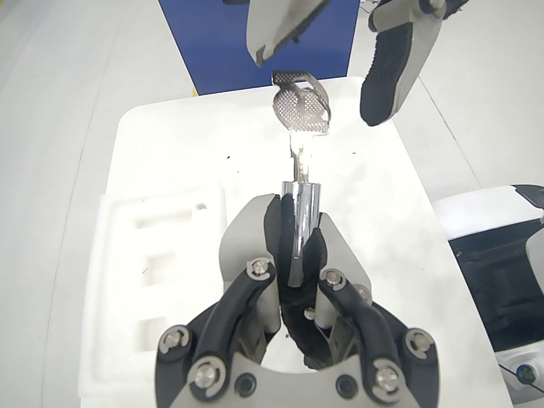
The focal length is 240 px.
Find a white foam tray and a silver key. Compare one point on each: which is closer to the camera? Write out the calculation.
White foam tray: at (153, 274), depth ≈ 35.1 cm
Silver key: at (303, 110), depth ≈ 11.1 cm
Compare the depths: 11.1 < 35.1
Closer: silver key
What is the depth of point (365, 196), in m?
0.439
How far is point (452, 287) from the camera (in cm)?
36.7
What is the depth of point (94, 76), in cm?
148.7
